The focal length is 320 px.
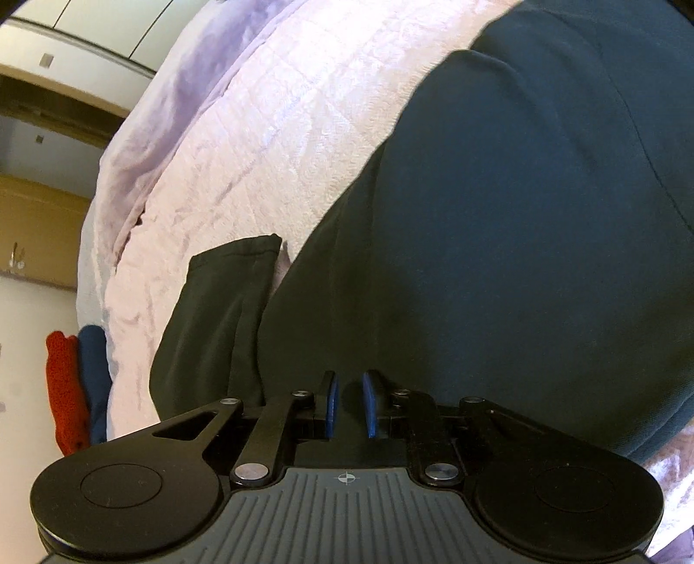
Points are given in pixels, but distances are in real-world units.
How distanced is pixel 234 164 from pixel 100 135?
263.5 centimetres

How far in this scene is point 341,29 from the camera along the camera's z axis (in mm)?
304

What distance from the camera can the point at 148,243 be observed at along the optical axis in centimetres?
45.7

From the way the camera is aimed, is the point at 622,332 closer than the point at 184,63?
Yes

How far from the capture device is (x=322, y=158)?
0.266 m

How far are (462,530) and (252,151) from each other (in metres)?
0.387

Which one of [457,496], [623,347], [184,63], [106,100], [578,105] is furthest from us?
[106,100]

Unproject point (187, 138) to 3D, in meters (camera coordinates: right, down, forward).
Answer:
(-0.282, -0.282, 0.460)

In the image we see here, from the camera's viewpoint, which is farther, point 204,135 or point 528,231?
point 204,135

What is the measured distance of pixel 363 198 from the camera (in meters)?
0.200

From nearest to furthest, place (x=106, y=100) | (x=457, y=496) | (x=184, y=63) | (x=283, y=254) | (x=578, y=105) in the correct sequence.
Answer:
(x=457, y=496), (x=578, y=105), (x=283, y=254), (x=184, y=63), (x=106, y=100)

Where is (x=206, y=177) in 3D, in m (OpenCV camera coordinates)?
(-0.194, -0.166, 0.385)

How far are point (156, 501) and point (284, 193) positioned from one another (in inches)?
10.95

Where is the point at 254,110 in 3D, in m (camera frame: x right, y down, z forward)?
(-0.125, -0.248, 0.359)

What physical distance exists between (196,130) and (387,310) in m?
0.496

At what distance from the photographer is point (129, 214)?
520 millimetres

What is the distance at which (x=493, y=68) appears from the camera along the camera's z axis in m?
0.142

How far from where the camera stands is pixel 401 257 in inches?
6.11

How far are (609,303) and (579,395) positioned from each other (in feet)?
0.133

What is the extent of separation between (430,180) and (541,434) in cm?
12.9

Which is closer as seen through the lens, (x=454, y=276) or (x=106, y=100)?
(x=454, y=276)

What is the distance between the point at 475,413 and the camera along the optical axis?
8.0 centimetres

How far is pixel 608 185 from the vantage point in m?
0.109
